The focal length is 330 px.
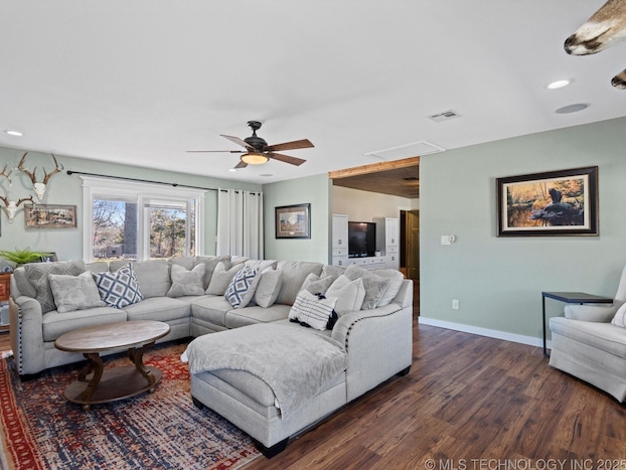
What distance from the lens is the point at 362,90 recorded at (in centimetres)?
273

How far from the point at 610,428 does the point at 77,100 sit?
4719 mm

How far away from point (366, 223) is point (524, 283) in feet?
13.5

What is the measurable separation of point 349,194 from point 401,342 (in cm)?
518

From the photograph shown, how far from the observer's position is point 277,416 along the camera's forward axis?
1.88 meters

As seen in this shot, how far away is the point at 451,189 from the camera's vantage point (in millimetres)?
4591

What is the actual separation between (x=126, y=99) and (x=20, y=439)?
102 inches

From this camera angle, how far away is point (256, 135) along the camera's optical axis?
144 inches

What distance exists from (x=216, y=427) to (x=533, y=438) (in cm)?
202

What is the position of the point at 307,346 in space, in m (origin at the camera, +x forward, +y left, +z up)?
(2.20, 0.04, -0.74)

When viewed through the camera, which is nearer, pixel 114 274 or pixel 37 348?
pixel 37 348

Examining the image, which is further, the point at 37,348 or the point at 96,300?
the point at 96,300

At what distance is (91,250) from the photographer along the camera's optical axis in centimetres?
514

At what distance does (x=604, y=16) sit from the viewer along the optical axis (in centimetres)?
161

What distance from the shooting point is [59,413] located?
2359 millimetres

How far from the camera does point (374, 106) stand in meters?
3.06

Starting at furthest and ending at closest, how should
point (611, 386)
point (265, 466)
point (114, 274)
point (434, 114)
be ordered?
point (114, 274), point (434, 114), point (611, 386), point (265, 466)

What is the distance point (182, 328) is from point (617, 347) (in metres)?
4.12

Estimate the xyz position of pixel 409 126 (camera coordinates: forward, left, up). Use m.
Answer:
(3.63, -1.04, 1.17)

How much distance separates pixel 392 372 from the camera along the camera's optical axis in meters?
2.80

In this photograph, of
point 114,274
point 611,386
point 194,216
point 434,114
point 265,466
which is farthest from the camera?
point 194,216

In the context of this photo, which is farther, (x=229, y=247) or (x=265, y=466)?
(x=229, y=247)

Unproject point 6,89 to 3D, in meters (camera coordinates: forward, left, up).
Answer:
(2.65, 2.45, 1.16)
